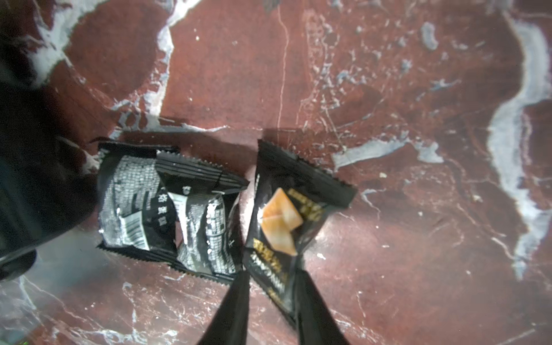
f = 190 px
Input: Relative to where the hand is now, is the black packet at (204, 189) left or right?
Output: Left.
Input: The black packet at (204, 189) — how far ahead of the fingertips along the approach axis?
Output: About 0.024 m.
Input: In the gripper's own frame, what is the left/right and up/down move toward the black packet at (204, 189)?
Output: 0.036 m to the left / 0.034 m up.
